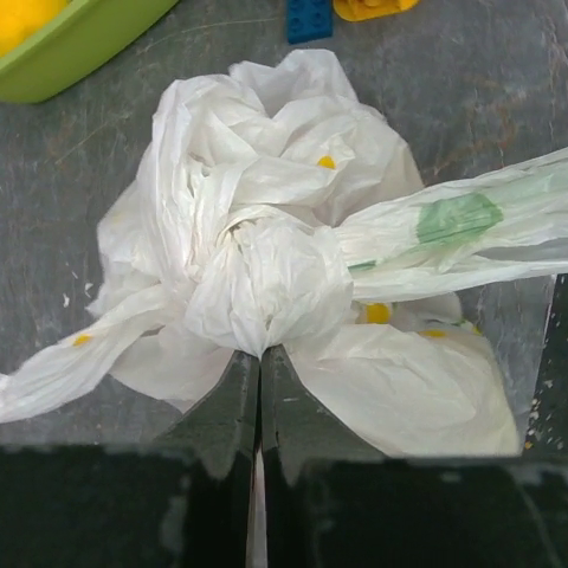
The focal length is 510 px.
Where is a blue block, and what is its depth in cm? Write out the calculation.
Pixel: (299, 26)
Endpoints: (286, 21), (331, 21)
Apparent size = 331 - 286 = 45 px
Real size ~ 3.2 cm
Distance = focal length * real size / apparent size = 510 * 3.2 / 45 = 36.3 cm
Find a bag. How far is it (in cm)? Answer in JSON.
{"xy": [276, 230], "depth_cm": 13.7}
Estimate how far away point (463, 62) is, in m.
0.325
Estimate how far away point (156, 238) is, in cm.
15.3
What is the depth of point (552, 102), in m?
0.303
